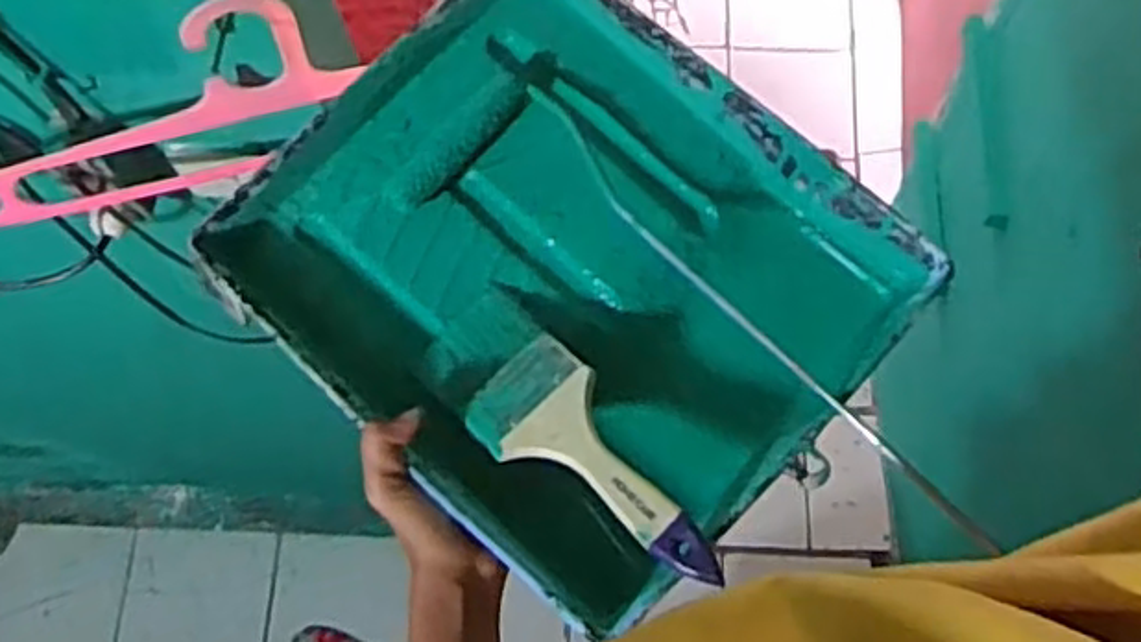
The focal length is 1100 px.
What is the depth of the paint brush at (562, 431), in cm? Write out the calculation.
Edge pixels: (444, 329), (722, 577)
Physical size across the view ≈ 20.2 cm
Apparent size = √((722 − 444)² + (577 − 329)²) = 373 px
Depth = focal length × physical size / apparent size = 1100 × 20.2 / 373 = 59.6 cm
